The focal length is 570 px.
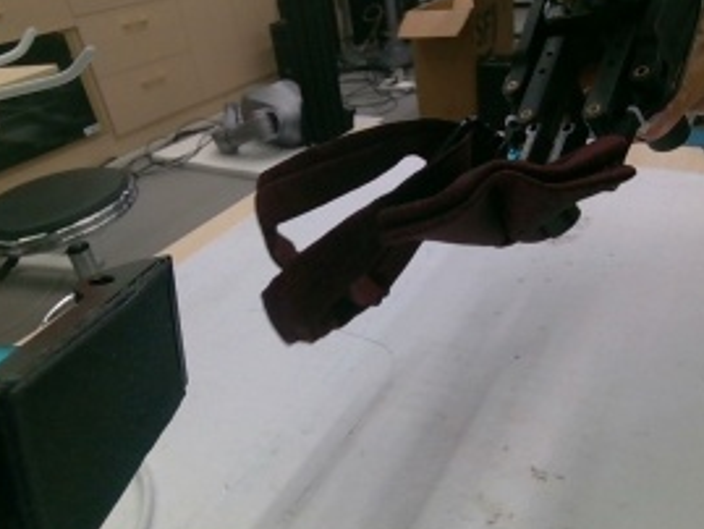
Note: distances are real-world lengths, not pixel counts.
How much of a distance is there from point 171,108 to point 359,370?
2.907m

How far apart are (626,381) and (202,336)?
0.916 feet

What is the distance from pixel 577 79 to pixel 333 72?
4.375ft

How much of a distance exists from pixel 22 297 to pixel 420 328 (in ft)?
5.841

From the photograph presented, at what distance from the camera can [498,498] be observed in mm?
267

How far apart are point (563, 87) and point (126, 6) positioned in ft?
9.466

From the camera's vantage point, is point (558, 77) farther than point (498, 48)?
No

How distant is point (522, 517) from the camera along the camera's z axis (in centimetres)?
25.7

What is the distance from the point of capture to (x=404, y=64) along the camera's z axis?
11.568 ft

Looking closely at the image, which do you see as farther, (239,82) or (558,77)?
(239,82)

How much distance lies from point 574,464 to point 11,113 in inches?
106.05

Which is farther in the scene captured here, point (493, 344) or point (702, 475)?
point (493, 344)

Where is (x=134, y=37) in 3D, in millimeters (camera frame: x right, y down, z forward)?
(-1019, -1069, 2723)

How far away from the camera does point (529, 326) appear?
366 mm

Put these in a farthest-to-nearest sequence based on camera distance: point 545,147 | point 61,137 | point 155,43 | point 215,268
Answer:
1. point 155,43
2. point 61,137
3. point 215,268
4. point 545,147

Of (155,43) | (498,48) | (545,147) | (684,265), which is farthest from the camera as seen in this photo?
(155,43)

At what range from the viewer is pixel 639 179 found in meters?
0.513

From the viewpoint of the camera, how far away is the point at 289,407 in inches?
13.40

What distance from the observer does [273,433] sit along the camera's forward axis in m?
0.326

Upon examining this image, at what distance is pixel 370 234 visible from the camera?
0.153 m

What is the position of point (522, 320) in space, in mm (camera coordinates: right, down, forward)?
(113, 37, 371)

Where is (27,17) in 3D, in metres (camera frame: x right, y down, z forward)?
(-1.296, -0.993, 2.339)

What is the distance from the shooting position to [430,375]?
0.343m
